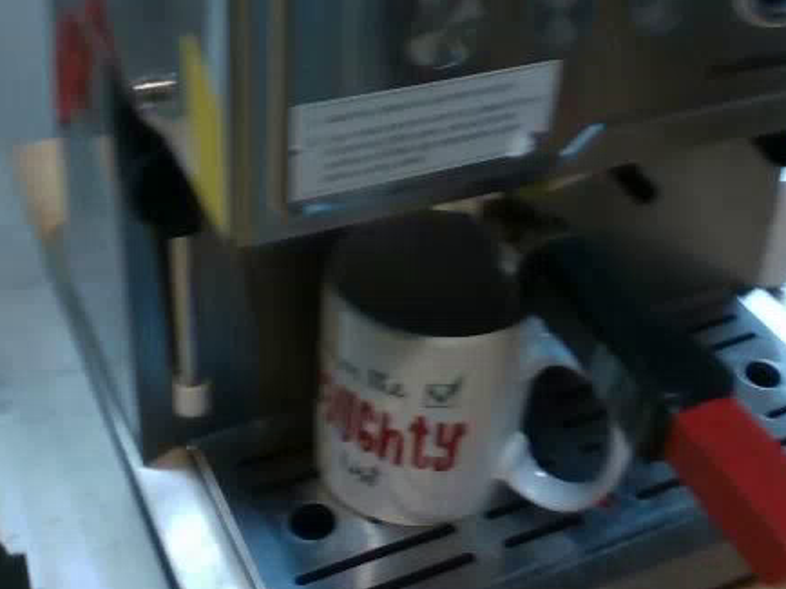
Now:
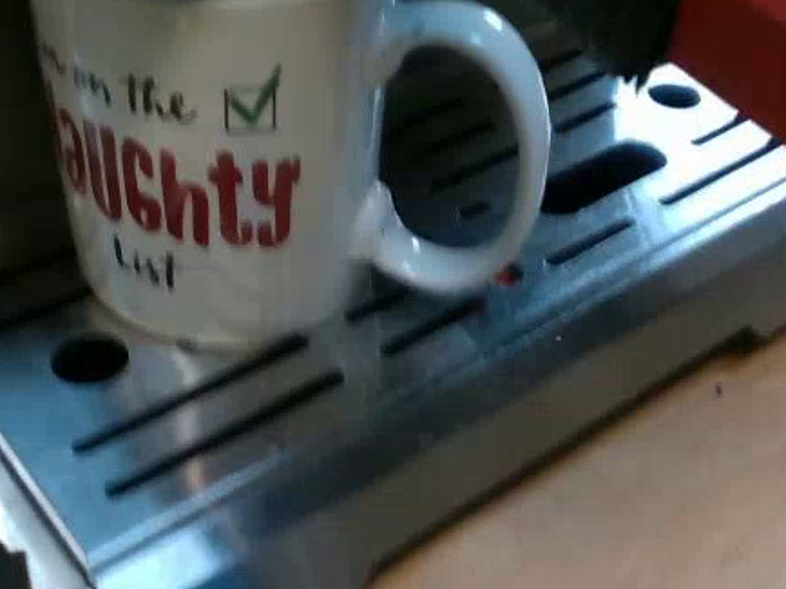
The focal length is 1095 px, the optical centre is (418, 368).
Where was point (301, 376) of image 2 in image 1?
[447, 553]
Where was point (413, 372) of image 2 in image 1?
[525, 561]
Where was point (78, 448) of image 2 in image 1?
[298, 582]
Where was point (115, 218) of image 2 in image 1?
[346, 440]
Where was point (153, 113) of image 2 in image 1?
[381, 390]
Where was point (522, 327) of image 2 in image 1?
[609, 540]
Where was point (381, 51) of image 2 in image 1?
[527, 366]
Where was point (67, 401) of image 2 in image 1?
[295, 548]
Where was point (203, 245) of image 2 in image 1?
[398, 465]
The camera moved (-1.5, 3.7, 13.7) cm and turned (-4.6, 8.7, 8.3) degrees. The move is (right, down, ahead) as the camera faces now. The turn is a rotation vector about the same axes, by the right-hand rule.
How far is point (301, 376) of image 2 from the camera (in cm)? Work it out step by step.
In image 1: (447, 553)
Lens distortion: small
Without the rotation = (447, 553) rotated by (4.6, -8.7, -8.3) degrees = (301, 470)
Parallax in y = 470 - 376 = 94 px
Pixels from centre = 470 - 368 = 102 px
Depth = (focal length * move down - pixels from centre * move ahead) / parallax = (1095 * 3.7 - 102 * 13.7) / 94 = (4051.5 - 1397.4) / 94 = 2654.1 / 94 = 28.2 cm
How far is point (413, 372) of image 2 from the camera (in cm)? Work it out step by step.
In image 1: (525, 561)
Lens distortion: small
Without the rotation = (525, 561) rotated by (4.6, -8.7, -8.3) degrees = (379, 466)
Parallax in y = 466 - 372 = 94 px
Pixels from centre = 466 - 368 = 98 px
Depth = (focal length * move down - pixels from centre * move ahead) / parallax = (1095 * 3.7 - 98 * 13.7) / 94 = (4051.5 - 1342.6) / 94 = 2708.9 / 94 = 28.8 cm
